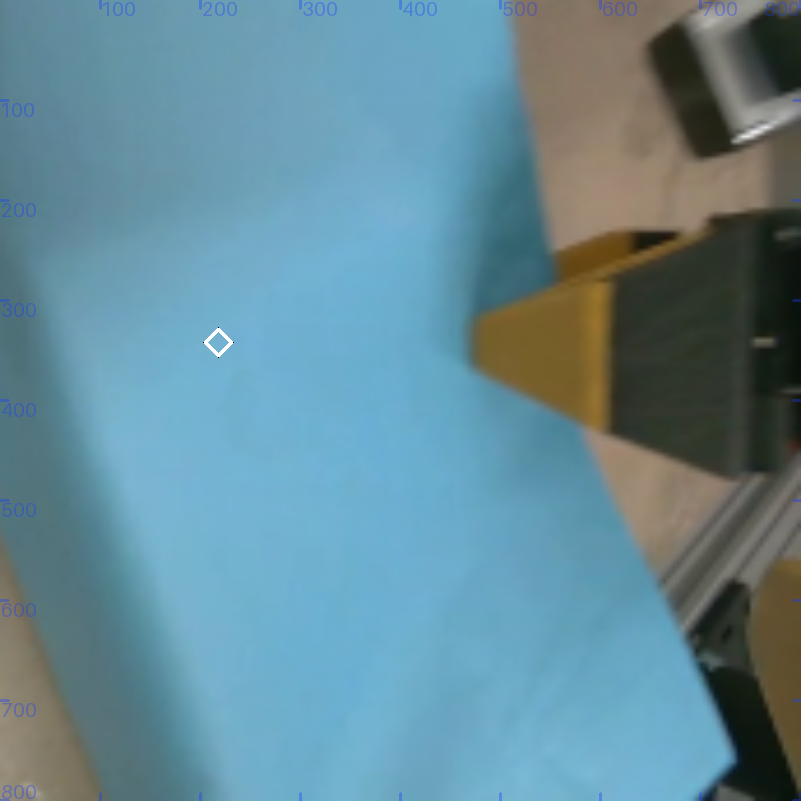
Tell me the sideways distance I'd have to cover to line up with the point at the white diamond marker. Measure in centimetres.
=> 2.6 centimetres to the left
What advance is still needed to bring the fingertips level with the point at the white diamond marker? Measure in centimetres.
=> ~6.3 centimetres
